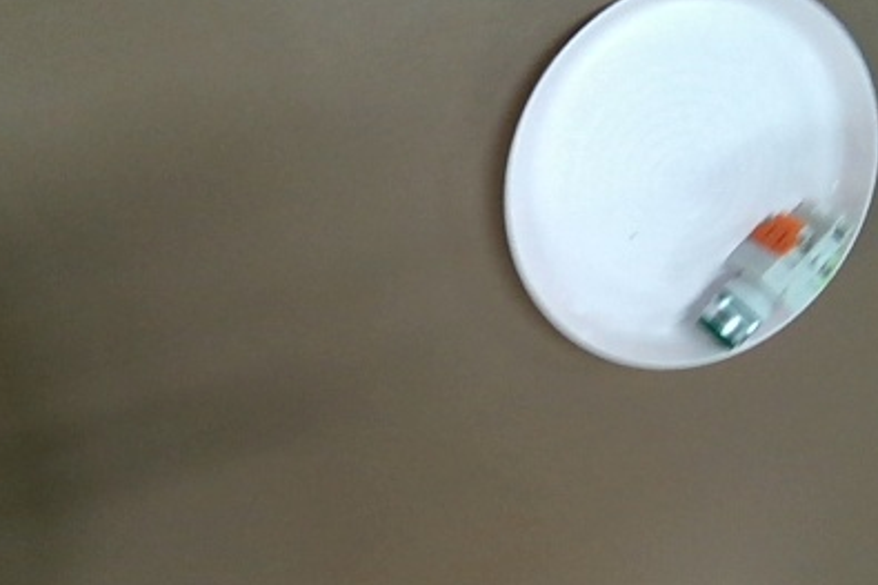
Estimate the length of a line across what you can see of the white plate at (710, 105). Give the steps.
Physical size ≈ 18.7 cm
Edge pixels: (563, 330), (818, 4)
Apparent size = √((818 − 563)² + (330 − 4)²) = 414 px
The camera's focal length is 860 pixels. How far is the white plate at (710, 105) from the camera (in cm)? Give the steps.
Distance = focal length × physical size / apparent size = 860 × 18.7 / 414 = 38.8 cm
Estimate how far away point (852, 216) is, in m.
0.429
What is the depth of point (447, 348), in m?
0.447
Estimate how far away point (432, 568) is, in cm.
50.1
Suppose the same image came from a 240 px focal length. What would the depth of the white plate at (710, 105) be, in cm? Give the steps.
Distance = focal length × physical size / apparent size = 240 × 18.7 / 414 = 10.8 cm
